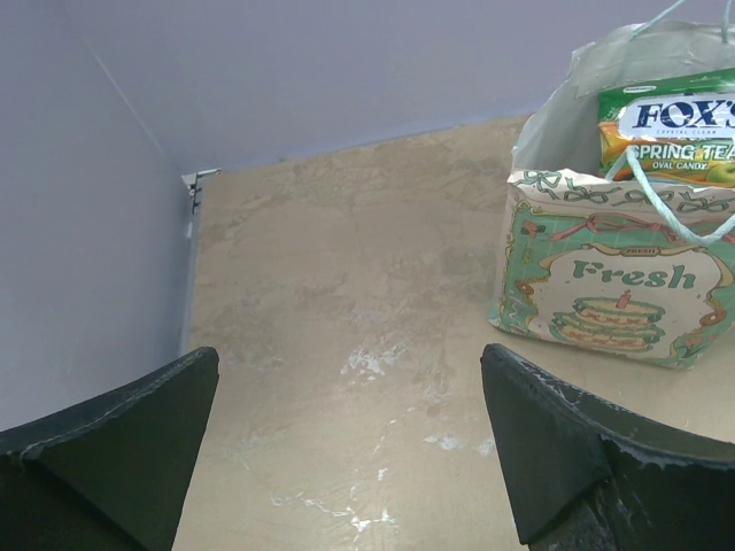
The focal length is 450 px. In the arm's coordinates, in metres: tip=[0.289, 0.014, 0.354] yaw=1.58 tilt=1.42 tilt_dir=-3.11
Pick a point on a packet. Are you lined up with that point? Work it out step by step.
Packet: pixel (678, 121)
Where the gripper would land if it went straight down: (412, 496)
Offset right in the picture ≈ 0.233 m
Offset up in the picture ≈ 0.228 m
Picture right, in the arm's axes = (cos(yaw), sin(yaw)) = (cos(1.58), sin(1.58)) = (-0.009, 1.000)
Picture up, in the arm's axes = (-sin(yaw), cos(yaw)) = (-1.000, -0.009)
Move = offset right × picture right + offset up × picture up = 0.233 × (-0.009, 1.000) + 0.228 × (-1.000, -0.009) = (-0.230, 0.231) m
New position = tip + move = (0.289, 0.014) + (-0.230, 0.231) = (0.059, 0.245) m
Length of the move = √((-0.230)² + 0.231²) = 0.326 m
Lined up (within 0.02 m)? 0.326 ≥ 0.02, so no
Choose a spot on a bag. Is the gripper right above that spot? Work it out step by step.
Bag: pixel (613, 266)
Where the gripper would land if it went straight down: (412, 496)
Offset right in the picture ≈ 0.169 m
Offset up in the picture ≈ 0.127 m
Picture right, in the arm's axes = (cos(yaw), sin(yaw)) = (cos(1.58), sin(1.58)) = (-0.009, 1.000)
Picture up, in the arm's axes = (-sin(yaw), cos(yaw)) = (-1.000, -0.009)
Move = offset right × picture right + offset up × picture up = 0.169 × (-0.009, 1.000) + 0.127 × (-1.000, -0.009) = (-0.129, 0.168) m
New position = tip + move = (0.289, 0.014) + (-0.129, 0.168) = (0.160, 0.182) m
Length of the move = √((-0.129)² + 0.168²) = 0.212 m
Lined up (within 0.02 m)? 0.212 ≥ 0.02, so no
